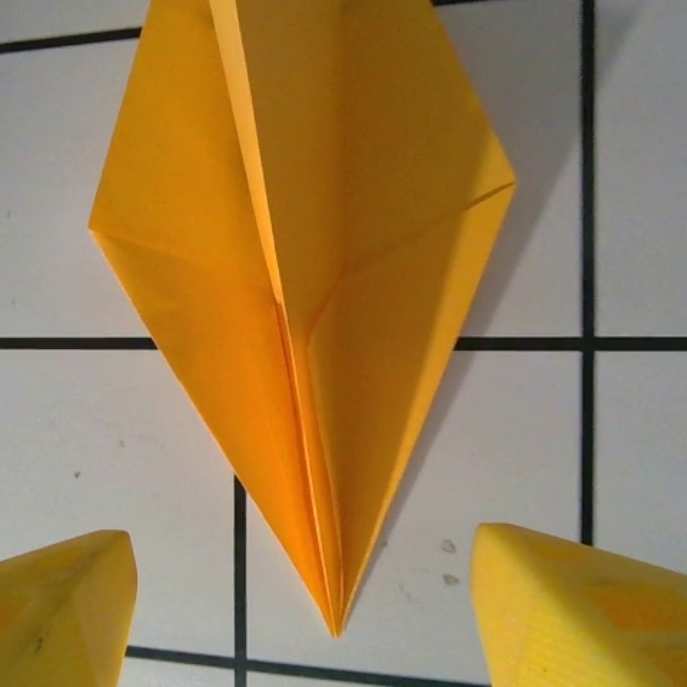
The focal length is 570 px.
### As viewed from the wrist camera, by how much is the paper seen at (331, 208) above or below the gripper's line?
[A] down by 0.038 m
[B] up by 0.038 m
B

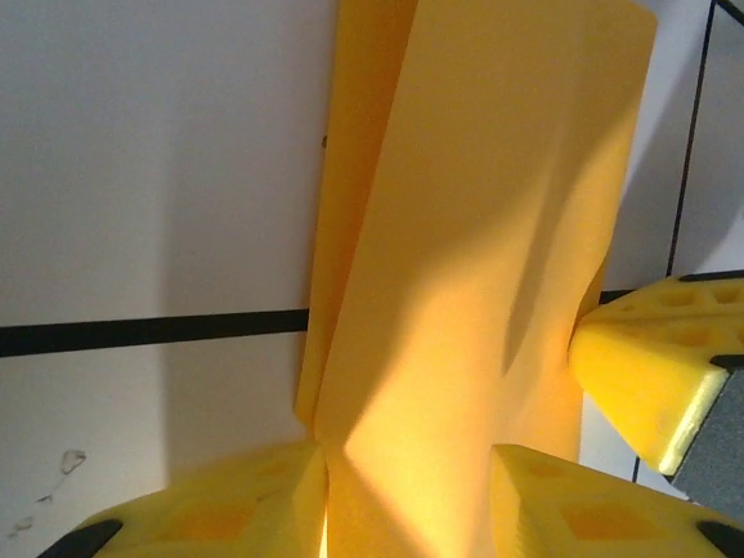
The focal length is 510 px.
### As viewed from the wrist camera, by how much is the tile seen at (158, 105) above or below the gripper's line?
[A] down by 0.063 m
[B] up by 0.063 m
B

